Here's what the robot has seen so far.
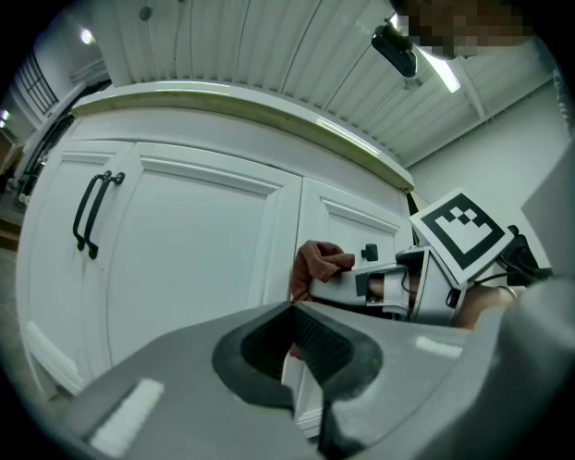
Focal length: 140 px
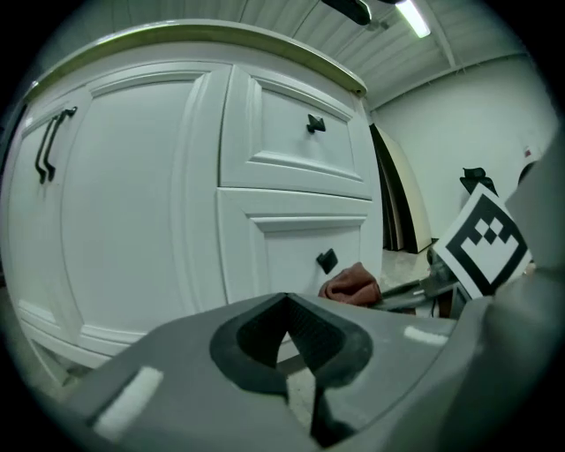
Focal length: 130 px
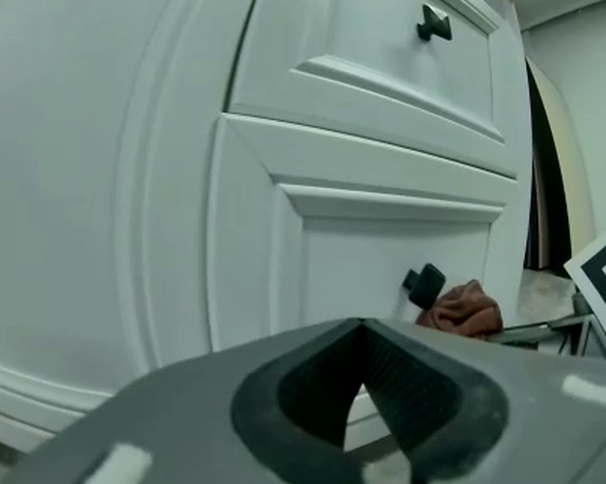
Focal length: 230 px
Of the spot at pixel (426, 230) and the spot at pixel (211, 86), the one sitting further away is the spot at pixel (426, 230).
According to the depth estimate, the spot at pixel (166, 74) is 9.7 cm from the camera.
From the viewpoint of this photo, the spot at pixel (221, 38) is 9.8 cm away.
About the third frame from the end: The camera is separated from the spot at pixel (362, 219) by 24.7 cm.
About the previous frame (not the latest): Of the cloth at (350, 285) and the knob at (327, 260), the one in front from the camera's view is the cloth.
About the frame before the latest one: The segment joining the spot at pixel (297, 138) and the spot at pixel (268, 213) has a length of 13.2 cm.
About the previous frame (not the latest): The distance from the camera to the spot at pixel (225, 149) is 13.6 cm.
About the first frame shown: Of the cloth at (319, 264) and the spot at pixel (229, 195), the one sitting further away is the spot at pixel (229, 195).
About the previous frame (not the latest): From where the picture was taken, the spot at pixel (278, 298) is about 9.6 cm away.
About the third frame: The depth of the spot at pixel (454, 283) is 17.7 cm.
